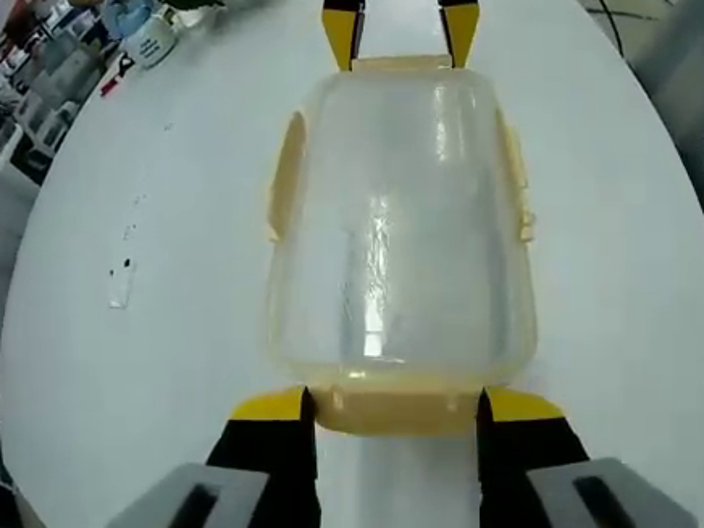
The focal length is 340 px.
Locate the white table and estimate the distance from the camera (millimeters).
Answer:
(163, 312), 297 millimeters

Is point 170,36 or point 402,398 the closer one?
point 402,398

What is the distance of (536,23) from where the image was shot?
0.964ft

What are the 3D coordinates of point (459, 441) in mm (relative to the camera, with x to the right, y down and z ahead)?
(64, 115, 189)

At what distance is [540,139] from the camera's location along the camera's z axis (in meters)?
0.242

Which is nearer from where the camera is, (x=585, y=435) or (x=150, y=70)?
(x=585, y=435)

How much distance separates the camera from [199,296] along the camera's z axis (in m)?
0.289

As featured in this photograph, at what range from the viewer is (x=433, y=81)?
0.582 feet

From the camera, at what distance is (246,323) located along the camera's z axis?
264 mm

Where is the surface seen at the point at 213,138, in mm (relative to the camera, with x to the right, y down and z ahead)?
(-170, -145, 367)

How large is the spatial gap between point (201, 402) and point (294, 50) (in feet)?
1.399

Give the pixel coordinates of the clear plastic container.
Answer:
(402,231)

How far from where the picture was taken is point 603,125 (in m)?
0.227

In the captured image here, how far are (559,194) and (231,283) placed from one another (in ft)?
0.908

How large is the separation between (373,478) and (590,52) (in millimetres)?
459

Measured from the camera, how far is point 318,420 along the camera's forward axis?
115 millimetres

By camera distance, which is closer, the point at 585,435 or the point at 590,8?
the point at 585,435

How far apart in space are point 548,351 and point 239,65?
0.511 metres

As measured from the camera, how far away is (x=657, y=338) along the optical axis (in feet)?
0.533
